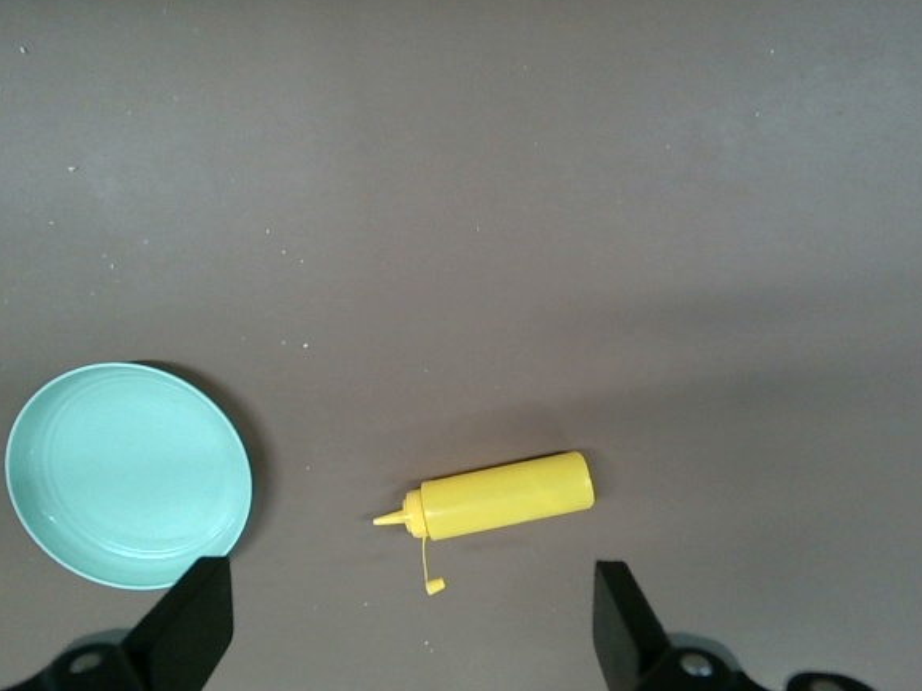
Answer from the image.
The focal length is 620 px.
Prompt: What is the position of the yellow squeeze bottle expressed in the camera frame? Axes: x right, y down, z forward. Answer in metres.
Response: (0.013, 0.122, 0.493)

